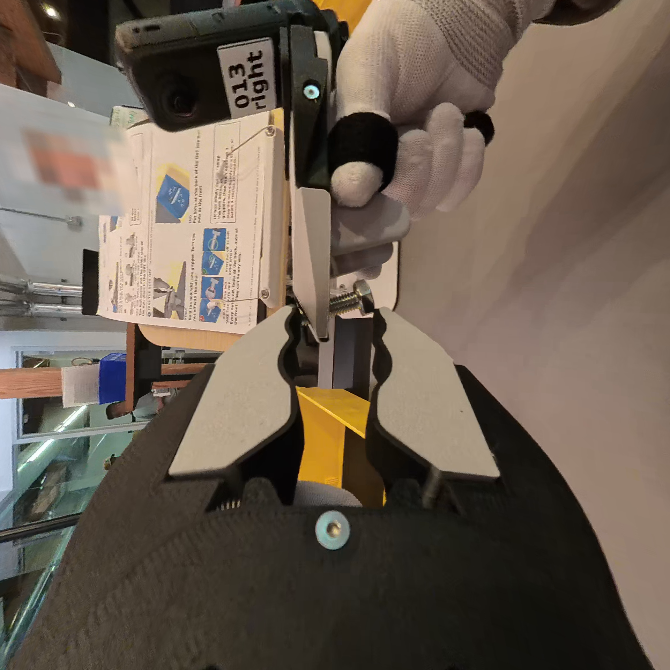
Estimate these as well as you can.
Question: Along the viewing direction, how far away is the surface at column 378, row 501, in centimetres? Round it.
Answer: around 41 centimetres

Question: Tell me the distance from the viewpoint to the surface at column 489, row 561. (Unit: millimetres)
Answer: around 45 millimetres

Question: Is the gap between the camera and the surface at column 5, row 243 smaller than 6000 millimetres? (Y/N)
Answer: Y

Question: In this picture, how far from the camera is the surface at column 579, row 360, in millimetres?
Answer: around 218 millimetres

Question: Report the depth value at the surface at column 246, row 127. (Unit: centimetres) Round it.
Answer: around 35 centimetres

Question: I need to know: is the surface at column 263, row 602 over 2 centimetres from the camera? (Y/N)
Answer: Y

